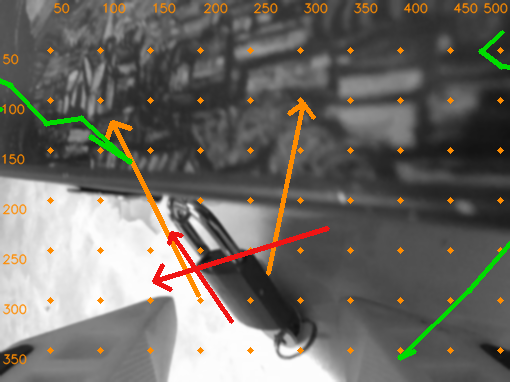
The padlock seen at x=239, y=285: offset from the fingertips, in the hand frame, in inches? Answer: 0.2 inches left, then 0.5 inches up, then 0.0 inches back
